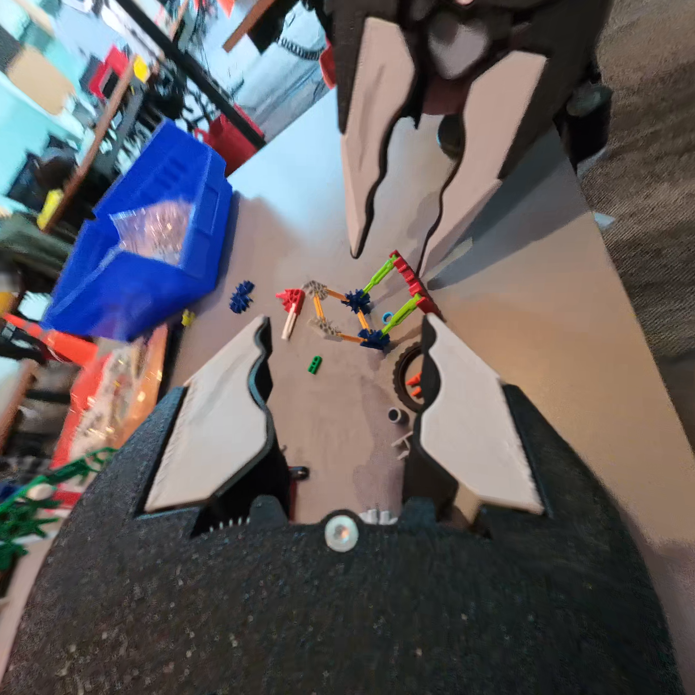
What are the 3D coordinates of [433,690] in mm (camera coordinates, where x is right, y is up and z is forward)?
(11, -43, 36)

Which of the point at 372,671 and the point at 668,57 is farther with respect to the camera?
the point at 668,57

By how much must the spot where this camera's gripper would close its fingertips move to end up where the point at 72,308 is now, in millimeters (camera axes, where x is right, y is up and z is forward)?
(-358, 36, 228)

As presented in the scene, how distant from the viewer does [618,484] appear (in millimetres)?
115

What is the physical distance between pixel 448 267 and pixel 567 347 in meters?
0.082

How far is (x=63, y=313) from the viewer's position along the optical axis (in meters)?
0.389

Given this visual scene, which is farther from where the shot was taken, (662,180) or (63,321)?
(662,180)

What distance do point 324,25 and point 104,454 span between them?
1.513 meters

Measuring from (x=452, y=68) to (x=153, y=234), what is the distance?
426 mm

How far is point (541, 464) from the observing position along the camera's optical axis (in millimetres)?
67

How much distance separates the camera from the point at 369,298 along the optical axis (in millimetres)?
204

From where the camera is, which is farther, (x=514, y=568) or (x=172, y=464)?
(x=172, y=464)

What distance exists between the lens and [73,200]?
5.834 ft

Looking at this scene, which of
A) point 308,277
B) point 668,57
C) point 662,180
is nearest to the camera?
point 308,277

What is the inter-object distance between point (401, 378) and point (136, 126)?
3667 mm

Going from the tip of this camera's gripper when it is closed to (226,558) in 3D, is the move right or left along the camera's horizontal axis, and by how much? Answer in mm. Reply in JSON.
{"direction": "left", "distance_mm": 20}

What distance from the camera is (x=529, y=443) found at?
0.072 meters

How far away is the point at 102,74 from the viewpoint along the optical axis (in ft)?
6.365

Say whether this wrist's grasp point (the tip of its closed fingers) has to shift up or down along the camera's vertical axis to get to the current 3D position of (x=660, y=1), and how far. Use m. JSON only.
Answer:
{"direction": "up", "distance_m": 1.042}

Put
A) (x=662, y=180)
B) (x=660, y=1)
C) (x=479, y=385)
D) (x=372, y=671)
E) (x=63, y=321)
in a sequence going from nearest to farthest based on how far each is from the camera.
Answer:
(x=372, y=671), (x=479, y=385), (x=63, y=321), (x=662, y=180), (x=660, y=1)

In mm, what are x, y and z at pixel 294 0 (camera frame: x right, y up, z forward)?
(-188, 1219, 1025)

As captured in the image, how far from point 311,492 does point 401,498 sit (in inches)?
2.54

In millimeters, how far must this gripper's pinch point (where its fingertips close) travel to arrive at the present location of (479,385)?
79

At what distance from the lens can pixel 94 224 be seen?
0.509m

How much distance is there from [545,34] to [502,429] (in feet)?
0.467

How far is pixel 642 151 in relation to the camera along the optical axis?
2.572ft

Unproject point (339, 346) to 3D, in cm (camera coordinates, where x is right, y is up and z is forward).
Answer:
(-0.6, 0.1, 22.0)
